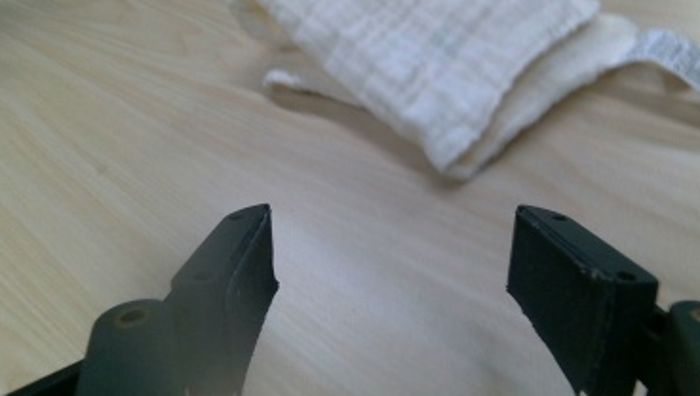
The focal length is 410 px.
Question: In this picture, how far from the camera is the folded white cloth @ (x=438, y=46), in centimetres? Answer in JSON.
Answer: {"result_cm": 17.4}

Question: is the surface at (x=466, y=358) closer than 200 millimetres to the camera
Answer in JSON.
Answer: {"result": true}

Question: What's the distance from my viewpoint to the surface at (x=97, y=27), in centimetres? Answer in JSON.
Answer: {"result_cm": 30.0}

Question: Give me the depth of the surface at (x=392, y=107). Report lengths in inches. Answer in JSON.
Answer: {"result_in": 6.8}

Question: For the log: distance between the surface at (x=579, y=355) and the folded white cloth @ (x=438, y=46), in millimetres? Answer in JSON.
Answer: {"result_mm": 137}

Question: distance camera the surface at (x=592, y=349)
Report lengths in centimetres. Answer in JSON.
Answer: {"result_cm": 6.7}

